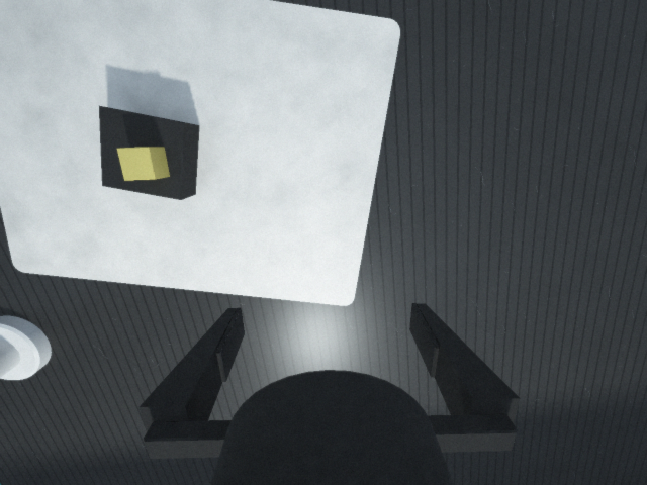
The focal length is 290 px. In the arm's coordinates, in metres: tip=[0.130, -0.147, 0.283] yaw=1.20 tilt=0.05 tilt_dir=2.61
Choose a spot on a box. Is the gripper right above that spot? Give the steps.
Box: pixel (150, 134)
Going straight down, the gripper lands at: (322, 216)
Error right in the picture ≈ -0.166 m
Error up in the picture ≈ 0.095 m
Picture right, in the arm's axes = (cos(yaw), sin(yaw)) = (cos(1.20), sin(1.20)) = (0.362, 0.932)
Picture up, in the arm's axes = (-sin(yaw), cos(yaw)) = (-0.932, 0.362)
Move = error right · picture right + error up · picture up = -0.166 · (0.362, 0.932) + 0.095 · (-0.932, 0.362) = (-0.149, -0.120) m
Goal = tip + move = (0.130, -0.147) + (-0.149, -0.120) = (-0.019, -0.267) m
Length of the move = √((-0.149)² + (-0.120)²) = 0.191 m
Lined up (within 0.02 m)? 0.191 ≥ 0.02, so no
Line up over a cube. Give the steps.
Cube: pixel (144, 163)
Going straight down, the gripper lands at: (322, 216)
Error right in the picture ≈ -0.160 m
Error up in the picture ≈ 0.070 m
Picture right, in the arm's axes = (cos(yaw), sin(yaw)) = (cos(1.20), sin(1.20)) = (0.362, 0.932)
Picture up, in the arm's axes = (-sin(yaw), cos(yaw)) = (-0.932, 0.362)
Move = error right · picture right + error up · picture up = -0.160 · (0.362, 0.932) + 0.070 · (-0.932, 0.362) = (-0.123, -0.124) m
Goal = tip + move = (0.130, -0.147) + (-0.123, -0.124) = (0.007, -0.271) m
Length of the move = √((-0.123)² + (-0.124)²) = 0.175 m
Lined up before the move (within 0.02 m)? 0.175 ≥ 0.02, so no
